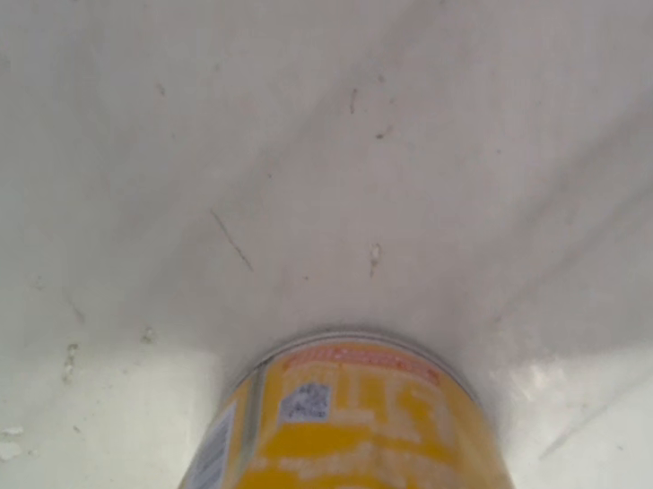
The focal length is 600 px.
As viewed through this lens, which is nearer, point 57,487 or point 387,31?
point 387,31

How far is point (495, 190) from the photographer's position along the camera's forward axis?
0.122 m

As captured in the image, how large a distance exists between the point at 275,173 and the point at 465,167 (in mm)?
38

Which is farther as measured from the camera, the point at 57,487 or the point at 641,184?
the point at 57,487

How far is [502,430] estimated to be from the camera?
0.134 metres

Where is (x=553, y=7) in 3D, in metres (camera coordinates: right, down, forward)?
(0.042, -0.041, 0.113)

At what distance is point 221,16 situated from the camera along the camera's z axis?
11.7 cm

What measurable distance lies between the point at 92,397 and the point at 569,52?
122 mm

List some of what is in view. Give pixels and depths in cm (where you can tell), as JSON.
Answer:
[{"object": "squat can", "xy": [344, 478]}, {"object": "marbled tabletop", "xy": [412, 21], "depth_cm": 11.5}]

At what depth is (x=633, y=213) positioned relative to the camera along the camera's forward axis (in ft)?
0.397

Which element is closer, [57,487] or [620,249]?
[620,249]

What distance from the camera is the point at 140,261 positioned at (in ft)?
0.424

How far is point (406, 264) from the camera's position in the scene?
12.6 centimetres

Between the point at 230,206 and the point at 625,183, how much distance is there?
7.9cm

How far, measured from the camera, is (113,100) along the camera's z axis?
122 mm

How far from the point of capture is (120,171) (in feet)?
0.410

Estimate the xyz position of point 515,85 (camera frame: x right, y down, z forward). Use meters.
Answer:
(0.036, -0.028, 0.117)

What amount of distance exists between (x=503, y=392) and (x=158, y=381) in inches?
3.03
